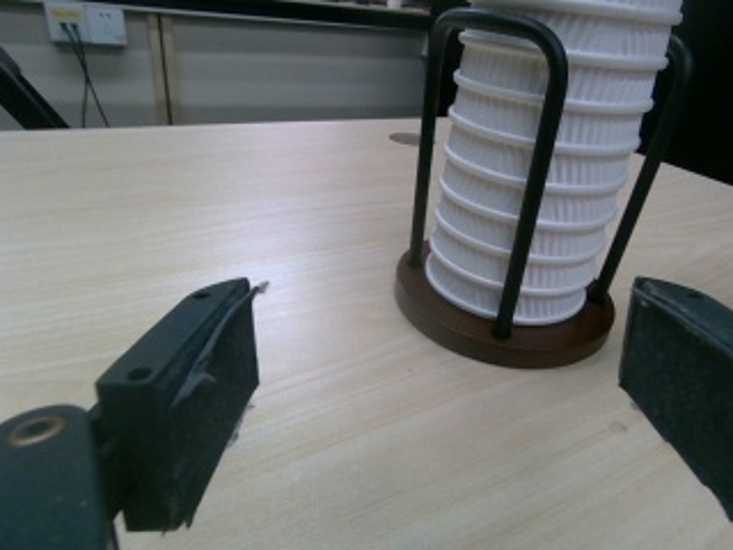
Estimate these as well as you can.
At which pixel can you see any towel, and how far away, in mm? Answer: No towel in view, so I can't say.
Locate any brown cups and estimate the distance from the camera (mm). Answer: I can't tell, because I don't see any brown cups.
Do you have the cups in sight? Reply YES or NO. Answer: YES.
